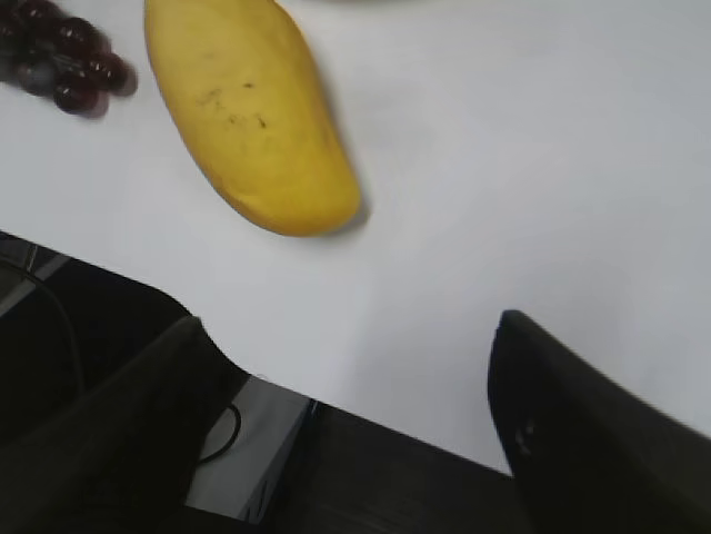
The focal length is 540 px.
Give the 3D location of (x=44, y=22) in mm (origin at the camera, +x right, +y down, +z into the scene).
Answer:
(-135, -97, 237)

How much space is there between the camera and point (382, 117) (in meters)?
0.250

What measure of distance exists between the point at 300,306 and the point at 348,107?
0.096 m

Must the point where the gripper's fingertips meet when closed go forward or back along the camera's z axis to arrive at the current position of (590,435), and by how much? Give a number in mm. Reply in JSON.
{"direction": "back", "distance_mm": 45}

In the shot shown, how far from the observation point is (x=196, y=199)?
0.850 feet

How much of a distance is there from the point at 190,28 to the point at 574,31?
0.163 meters

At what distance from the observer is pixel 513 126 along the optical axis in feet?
0.812

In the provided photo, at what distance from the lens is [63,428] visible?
78 millimetres

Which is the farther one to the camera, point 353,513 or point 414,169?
point 353,513

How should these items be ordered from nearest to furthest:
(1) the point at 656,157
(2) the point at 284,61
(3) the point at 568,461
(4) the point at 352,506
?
(3) the point at 568,461
(2) the point at 284,61
(1) the point at 656,157
(4) the point at 352,506

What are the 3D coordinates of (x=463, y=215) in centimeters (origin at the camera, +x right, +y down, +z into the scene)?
(4.9, -1.5, 25.3)

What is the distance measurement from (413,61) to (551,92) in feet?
0.207

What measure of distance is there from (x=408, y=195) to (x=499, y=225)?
0.044m

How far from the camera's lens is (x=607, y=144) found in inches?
9.69

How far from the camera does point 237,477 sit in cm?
68.8

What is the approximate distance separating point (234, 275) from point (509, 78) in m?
0.156

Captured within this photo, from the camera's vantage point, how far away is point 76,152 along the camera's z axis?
0.259 m

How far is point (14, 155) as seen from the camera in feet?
0.856

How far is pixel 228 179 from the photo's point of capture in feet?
0.693

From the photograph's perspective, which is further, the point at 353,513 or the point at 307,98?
the point at 353,513

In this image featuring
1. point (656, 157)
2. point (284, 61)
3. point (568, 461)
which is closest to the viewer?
point (568, 461)

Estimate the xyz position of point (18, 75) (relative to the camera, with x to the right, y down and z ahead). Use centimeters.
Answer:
(-14.9, -7.5, 24.1)

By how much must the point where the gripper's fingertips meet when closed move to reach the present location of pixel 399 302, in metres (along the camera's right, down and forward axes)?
(0.021, 0.001, 0.138)

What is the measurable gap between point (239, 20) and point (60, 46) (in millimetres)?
94

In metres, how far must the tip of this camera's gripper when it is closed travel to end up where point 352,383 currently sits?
0.150

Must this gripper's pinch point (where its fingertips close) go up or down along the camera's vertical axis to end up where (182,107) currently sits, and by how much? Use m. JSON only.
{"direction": "up", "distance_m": 0.078}
